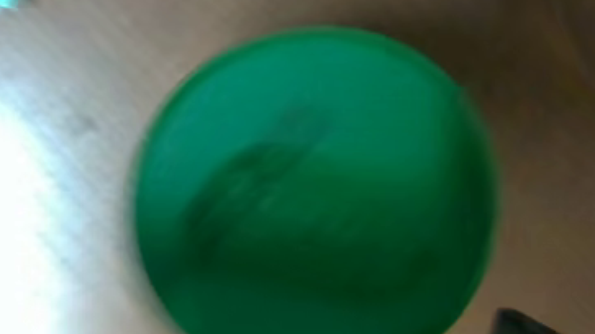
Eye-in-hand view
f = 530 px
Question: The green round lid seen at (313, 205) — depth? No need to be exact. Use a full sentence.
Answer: From where the picture was taken, the green round lid seen at (313, 205) is about 0.11m away.

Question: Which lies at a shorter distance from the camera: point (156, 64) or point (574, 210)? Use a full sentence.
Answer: Weighing point (156, 64) against point (574, 210) for camera distance, the nearer is point (156, 64).

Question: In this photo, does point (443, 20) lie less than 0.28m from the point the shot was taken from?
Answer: Yes.

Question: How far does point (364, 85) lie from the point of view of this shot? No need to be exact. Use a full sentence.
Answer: The distance from the camera to point (364, 85) is 0.10m.

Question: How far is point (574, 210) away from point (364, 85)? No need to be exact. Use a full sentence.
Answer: A string stretched from point (574, 210) to point (364, 85) would measure 0.12m.

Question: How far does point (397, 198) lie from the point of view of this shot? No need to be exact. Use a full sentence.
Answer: The distance between the lens and point (397, 198) is 0.11m.

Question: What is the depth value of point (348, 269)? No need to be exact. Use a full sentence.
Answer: Judging by eye, point (348, 269) is 0.11m from the camera.

